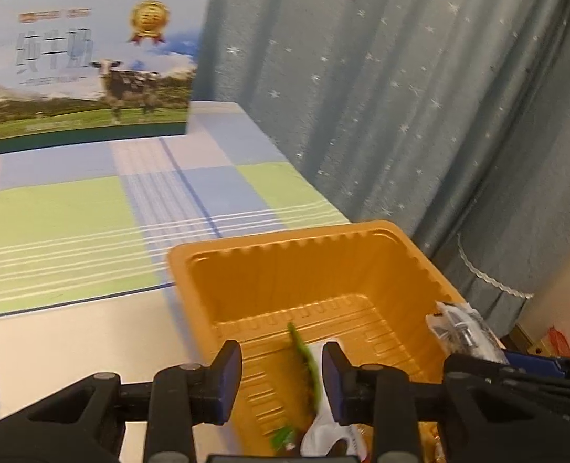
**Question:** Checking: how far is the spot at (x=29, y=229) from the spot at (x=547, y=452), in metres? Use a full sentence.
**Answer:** The distance from the spot at (x=29, y=229) to the spot at (x=547, y=452) is 0.403 m.

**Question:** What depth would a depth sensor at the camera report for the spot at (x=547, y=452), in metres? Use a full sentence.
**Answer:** The z-distance from the camera to the spot at (x=547, y=452) is 0.051 m.

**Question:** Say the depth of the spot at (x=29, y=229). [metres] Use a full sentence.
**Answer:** The picture puts the spot at (x=29, y=229) at a depth of 0.322 m.

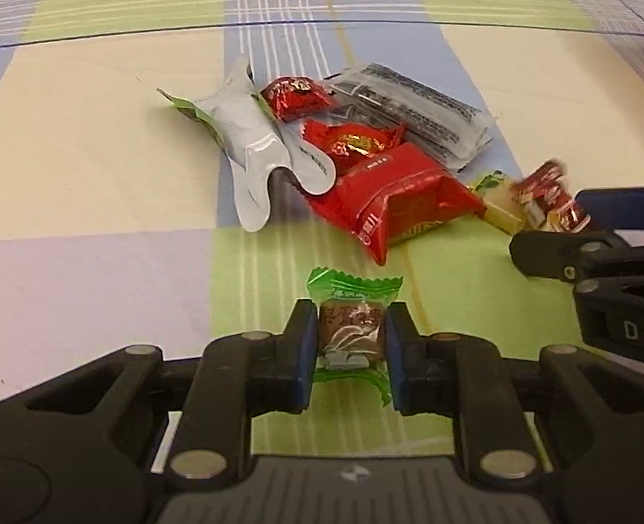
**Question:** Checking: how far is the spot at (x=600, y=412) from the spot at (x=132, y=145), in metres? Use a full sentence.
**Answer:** The distance from the spot at (x=600, y=412) to the spot at (x=132, y=145) is 0.239 m.

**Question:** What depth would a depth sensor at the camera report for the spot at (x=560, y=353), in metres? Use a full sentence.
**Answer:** The z-distance from the camera to the spot at (x=560, y=353) is 0.093 m.

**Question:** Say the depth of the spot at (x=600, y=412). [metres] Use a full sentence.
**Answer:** The picture puts the spot at (x=600, y=412) at a depth of 0.070 m.

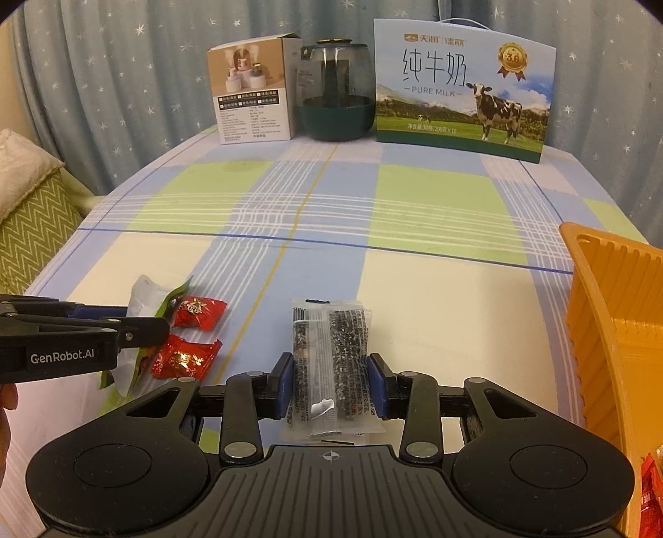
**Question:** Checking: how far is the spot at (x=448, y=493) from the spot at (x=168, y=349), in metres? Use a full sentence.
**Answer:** The distance from the spot at (x=448, y=493) to the spot at (x=168, y=349) is 0.186 m.

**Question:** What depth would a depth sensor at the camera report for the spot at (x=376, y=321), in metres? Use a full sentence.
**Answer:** The z-distance from the camera to the spot at (x=376, y=321) is 0.210 m.

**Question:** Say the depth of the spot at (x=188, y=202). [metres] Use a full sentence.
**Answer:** The picture puts the spot at (x=188, y=202) at a depth of 0.351 m.

